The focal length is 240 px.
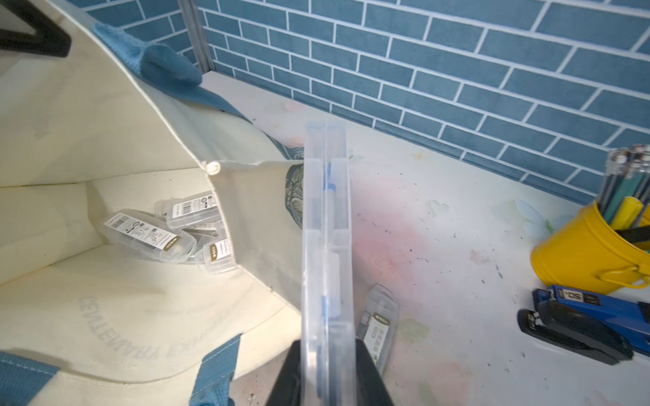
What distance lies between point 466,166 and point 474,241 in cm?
18.6

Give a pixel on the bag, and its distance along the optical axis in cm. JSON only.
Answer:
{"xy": [104, 316], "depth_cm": 24.6}

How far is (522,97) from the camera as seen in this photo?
0.450 meters

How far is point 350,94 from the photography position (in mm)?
625

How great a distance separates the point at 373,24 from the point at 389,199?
33.5cm

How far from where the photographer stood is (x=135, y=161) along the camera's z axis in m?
0.311

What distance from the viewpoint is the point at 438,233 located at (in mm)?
415

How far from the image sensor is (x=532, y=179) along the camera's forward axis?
513 mm

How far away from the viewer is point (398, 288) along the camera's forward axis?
0.348 m

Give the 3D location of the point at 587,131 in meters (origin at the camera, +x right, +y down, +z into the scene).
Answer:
(0.456, -0.116, 0.433)

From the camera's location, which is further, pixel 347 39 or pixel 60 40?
pixel 347 39

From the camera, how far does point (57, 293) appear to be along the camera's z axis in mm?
248

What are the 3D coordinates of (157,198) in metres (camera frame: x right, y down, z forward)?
(-0.229, -0.005, 0.326)

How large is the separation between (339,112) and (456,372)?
0.580m

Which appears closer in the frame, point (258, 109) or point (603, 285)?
point (603, 285)

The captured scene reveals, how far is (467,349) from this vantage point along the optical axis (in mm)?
303

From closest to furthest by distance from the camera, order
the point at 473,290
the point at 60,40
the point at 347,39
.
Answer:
the point at 60,40 → the point at 473,290 → the point at 347,39

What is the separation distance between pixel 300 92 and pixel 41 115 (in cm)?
57.0
